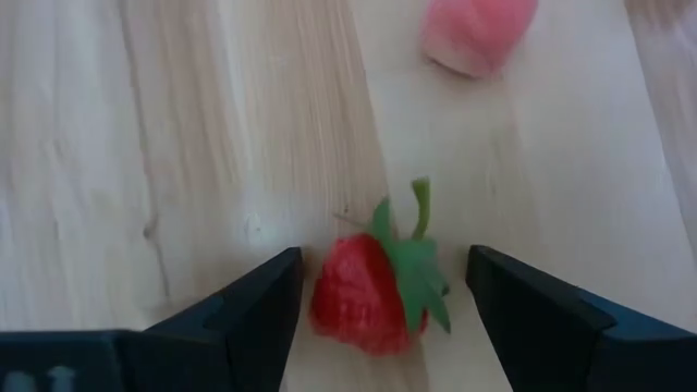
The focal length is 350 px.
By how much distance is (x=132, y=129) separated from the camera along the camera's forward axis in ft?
0.386

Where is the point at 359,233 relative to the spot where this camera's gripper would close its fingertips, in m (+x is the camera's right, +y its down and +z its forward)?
(-0.008, -0.008, 0.002)

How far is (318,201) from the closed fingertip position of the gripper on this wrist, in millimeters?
28

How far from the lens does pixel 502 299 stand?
86 mm

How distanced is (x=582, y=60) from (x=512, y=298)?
0.279ft

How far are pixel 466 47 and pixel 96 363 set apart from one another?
10.6 cm

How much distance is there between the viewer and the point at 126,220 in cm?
11.5

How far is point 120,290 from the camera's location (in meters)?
0.113

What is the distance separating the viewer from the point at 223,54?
0.119 meters

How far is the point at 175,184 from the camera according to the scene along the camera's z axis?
0.379ft

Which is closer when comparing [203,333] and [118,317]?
[203,333]

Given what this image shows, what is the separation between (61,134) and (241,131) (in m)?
0.062

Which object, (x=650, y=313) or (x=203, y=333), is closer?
(x=203, y=333)

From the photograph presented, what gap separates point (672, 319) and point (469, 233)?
66mm

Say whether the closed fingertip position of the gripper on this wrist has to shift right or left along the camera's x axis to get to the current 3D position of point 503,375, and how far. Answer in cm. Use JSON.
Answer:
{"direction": "right", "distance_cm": 3.6}

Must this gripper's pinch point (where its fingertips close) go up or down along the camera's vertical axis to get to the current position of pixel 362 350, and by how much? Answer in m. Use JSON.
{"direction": "down", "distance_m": 0.024}

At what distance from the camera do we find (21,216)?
0.116 m

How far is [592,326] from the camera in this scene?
0.193ft

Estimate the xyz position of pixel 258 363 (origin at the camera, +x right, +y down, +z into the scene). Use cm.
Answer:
(-1.9, 3.3, 7.1)

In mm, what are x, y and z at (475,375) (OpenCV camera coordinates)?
(38, 54, 107)

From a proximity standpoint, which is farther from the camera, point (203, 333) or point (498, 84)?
point (498, 84)

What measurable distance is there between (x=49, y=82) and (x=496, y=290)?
15.7cm

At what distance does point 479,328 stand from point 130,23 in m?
0.154

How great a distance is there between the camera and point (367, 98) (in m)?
0.116

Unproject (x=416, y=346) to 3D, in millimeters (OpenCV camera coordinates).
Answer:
(20, 45, 108)
